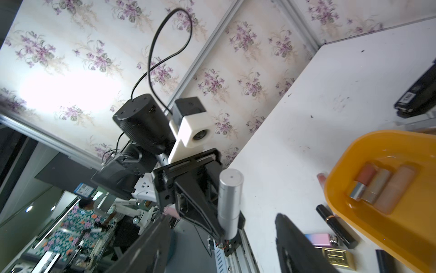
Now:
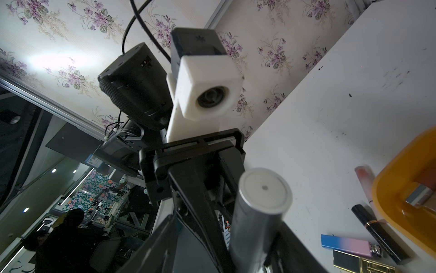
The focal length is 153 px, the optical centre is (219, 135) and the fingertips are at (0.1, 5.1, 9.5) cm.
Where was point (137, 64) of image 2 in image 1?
[146, 111]
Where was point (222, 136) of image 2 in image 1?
[205, 155]
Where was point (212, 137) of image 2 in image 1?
[199, 156]
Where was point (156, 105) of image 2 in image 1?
[156, 137]
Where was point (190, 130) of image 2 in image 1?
[186, 154]
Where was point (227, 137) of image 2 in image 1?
[209, 154]
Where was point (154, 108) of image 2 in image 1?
[155, 139]
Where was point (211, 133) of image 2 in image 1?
[198, 153]
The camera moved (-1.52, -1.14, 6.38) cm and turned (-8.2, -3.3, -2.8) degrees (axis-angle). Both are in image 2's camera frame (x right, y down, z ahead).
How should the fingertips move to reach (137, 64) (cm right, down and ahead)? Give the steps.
Match in image 1: (146, 111)
Lens distortion: small, but non-square pixels can throw off triangulation
Depth ≈ 15.0 cm
Right of the camera ≈ -8.0 cm
Down from the camera ≈ -6.5 cm
Offset = (right, down, depth) − fingertips = (-8.0, -6.5, 15.0) − (0.1, 5.1, 9.5) = (-8.1, -11.6, 5.5) cm
Between the fingers? no
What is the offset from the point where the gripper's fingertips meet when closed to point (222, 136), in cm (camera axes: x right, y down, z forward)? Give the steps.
Match in image 1: (205, 155)
Lens distortion: small
With the camera's turn undone = (205, 155) rotated by (8.2, 3.3, 2.8) degrees = (214, 132)
Disparity in x = 214 − 222 = -8 px, too small to triangulate
Depth ≈ 14.8 cm
Right of the camera = (x − centre x) × depth ÷ focal length = (222 − 219) × 14.8 ÷ 153 = 0.3 cm
Down from the camera = (y − centre y) × depth ÷ focal length = (136 − 135) × 14.8 ÷ 153 = 0.1 cm
Offset = (right, down, depth) − fingertips = (0.3, 0.1, 14.8) − (0.1, 5.1, 9.5) = (0.2, -5.0, 5.3) cm
Between the fingers? no
